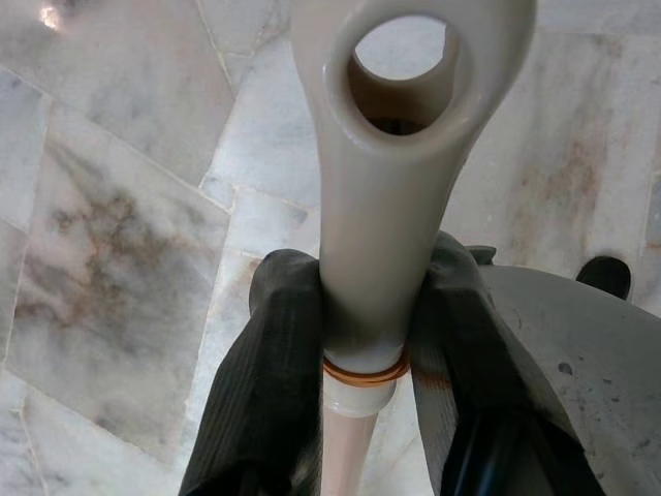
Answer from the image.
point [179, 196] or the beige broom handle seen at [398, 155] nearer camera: beige broom handle seen at [398, 155]
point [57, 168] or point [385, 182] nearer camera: point [385, 182]
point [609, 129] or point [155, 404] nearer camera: point [609, 129]
